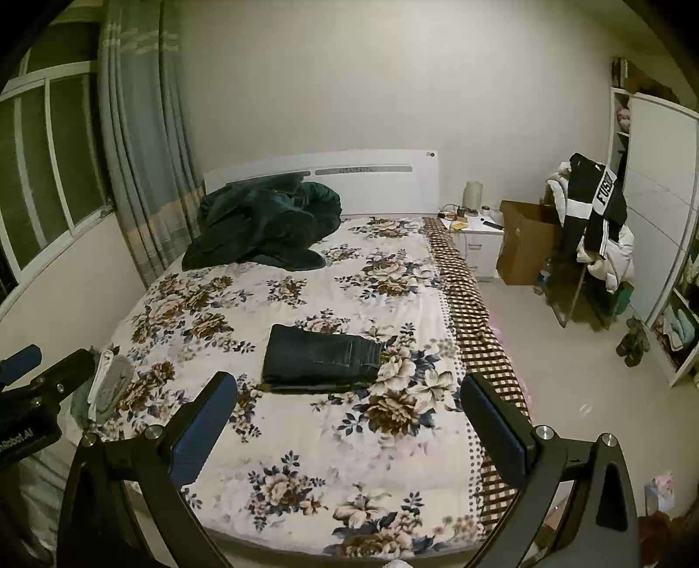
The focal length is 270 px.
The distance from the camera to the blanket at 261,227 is 1.30 m.
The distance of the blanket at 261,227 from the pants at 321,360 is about 0.84 m.
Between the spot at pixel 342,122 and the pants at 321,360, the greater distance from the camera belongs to the spot at pixel 342,122.
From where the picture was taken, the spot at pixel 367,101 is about 1.52 m away.
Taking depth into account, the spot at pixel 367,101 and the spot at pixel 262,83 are 0.78 m apart.
